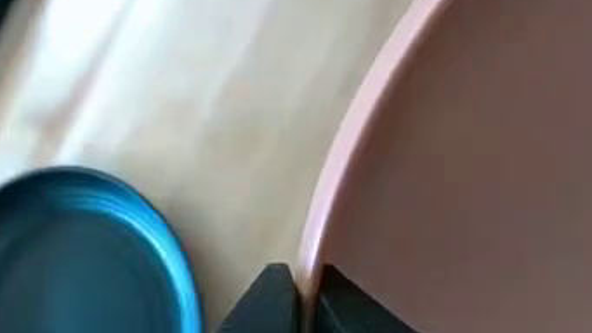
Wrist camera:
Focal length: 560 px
Question: Estimate the true distance between the surface at (521, 30) and the surface at (400, 302).
Answer: That's roughly 57 mm.

Question: How far from the surface at (11, 99) is the surface at (223, 276)?
Answer: They're about 204 mm apart.

Question: Estimate the camera's range to the surface at (521, 30).
Answer: Estimated at 105 mm.

Question: From the viewpoint of this shot, is the surface at (80, 118) under 670 mm away?
Answer: yes

Question: Based on this photo, what's the distance between the surface at (80, 118) and the surface at (518, 104)?
Answer: ~307 mm

Question: Identify the one closer to the camera: the surface at (223, 276) or the surface at (11, 99).
Answer: The surface at (223, 276), by the look of it.

Question: The surface at (337, 229) is how far from the camera?
Answer: 106 mm, roughly.

Question: Is the surface at (518, 104) at less than 70 mm from the camera?
Answer: no

